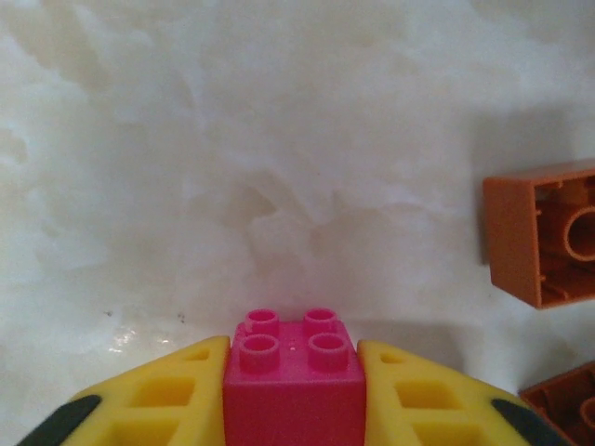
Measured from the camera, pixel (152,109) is 9.8 centimeters away.
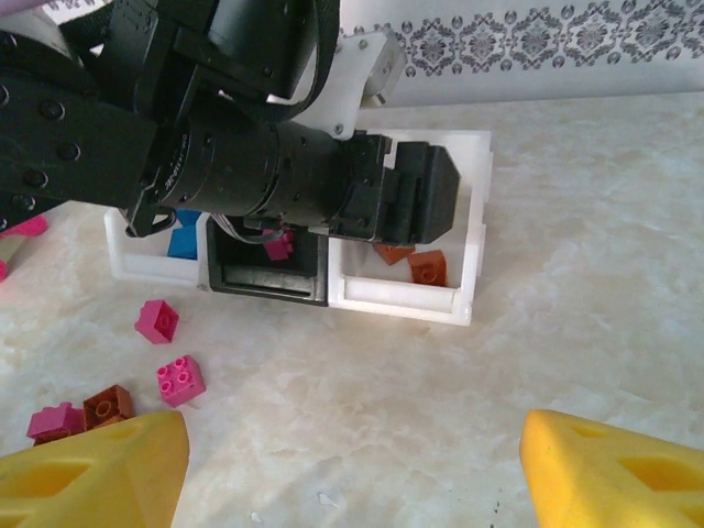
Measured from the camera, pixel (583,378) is 32.8 centimeters away.
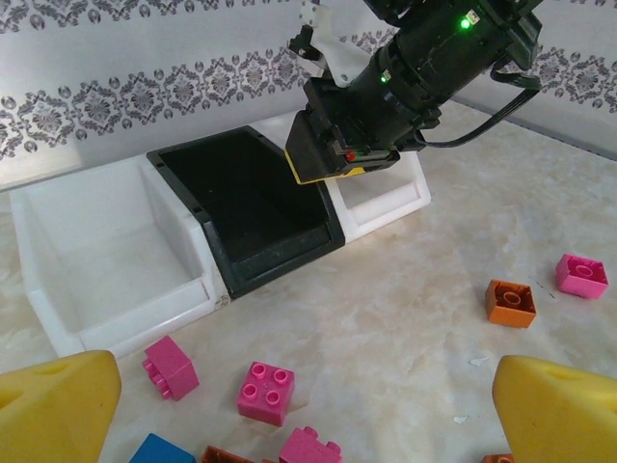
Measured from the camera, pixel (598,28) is 55.2 centimeters away.
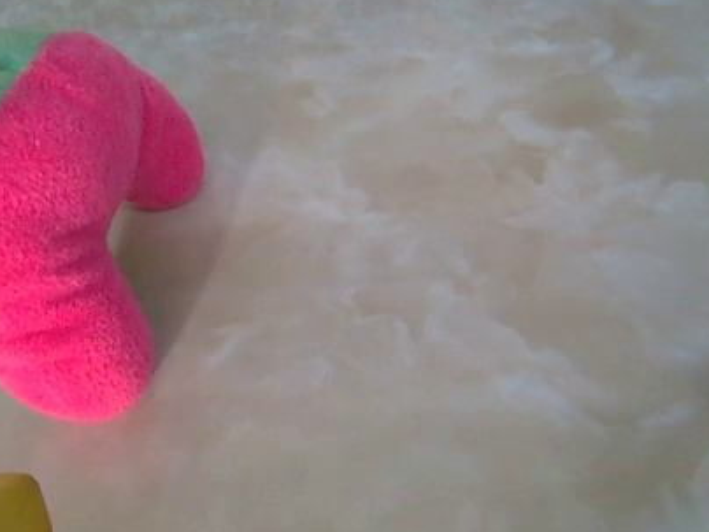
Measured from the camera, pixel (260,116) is 27.1 centimeters away.
